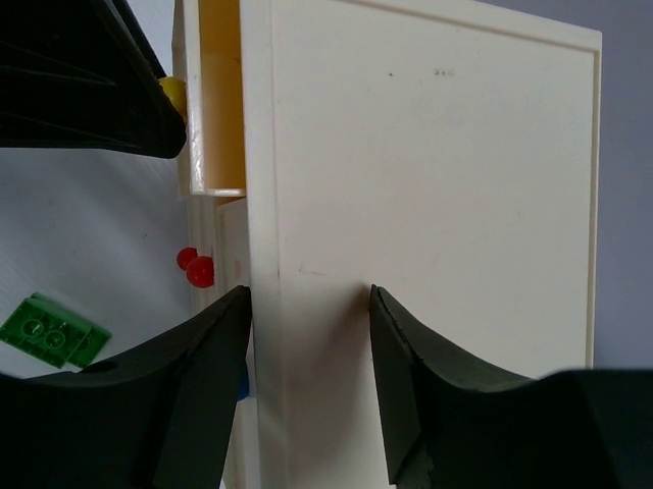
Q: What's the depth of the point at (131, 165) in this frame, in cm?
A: 32.2
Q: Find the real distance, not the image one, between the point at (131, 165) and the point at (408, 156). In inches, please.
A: 10.2
